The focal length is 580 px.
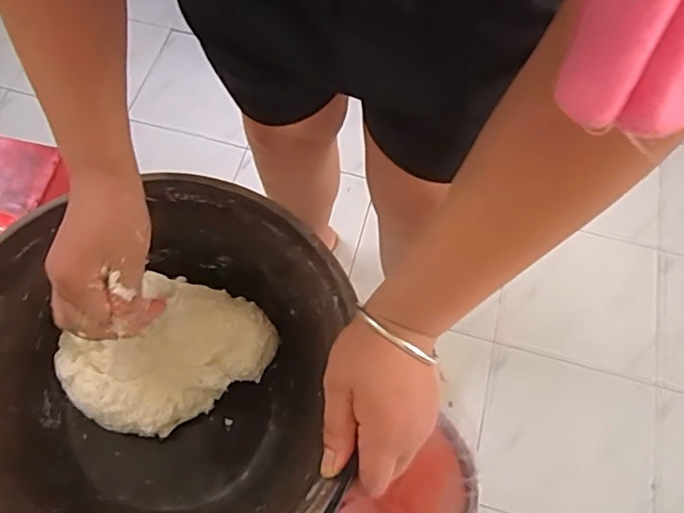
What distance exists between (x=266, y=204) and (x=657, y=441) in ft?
3.06

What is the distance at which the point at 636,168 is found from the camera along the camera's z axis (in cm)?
30.2

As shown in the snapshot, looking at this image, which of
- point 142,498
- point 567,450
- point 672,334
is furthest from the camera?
point 672,334

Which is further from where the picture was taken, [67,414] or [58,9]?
[67,414]

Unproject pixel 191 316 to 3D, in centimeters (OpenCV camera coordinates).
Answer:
(-12.5, 5.0, 46.5)

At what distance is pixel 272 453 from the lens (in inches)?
18.31

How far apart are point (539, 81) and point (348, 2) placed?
25.9cm

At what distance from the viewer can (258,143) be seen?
2.480 feet

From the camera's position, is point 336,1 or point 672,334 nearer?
point 336,1

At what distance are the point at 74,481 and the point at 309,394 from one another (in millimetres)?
206

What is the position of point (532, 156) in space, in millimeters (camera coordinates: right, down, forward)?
(97, -51, 315)

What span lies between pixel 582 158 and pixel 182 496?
1.242ft

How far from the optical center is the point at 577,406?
43.20 inches

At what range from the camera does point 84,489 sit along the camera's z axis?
45.0 centimetres

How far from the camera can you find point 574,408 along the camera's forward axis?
1095mm

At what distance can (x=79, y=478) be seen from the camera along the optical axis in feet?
1.49

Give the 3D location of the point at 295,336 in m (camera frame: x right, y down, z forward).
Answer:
(-0.042, 0.070, 0.501)

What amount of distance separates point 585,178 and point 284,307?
274 mm

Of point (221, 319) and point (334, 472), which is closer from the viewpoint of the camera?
point (334, 472)

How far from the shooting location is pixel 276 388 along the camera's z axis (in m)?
0.50

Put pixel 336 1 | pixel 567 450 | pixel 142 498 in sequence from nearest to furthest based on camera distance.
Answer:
pixel 142 498
pixel 336 1
pixel 567 450

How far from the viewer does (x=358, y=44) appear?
1.852 ft

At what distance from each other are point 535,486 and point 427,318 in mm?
803
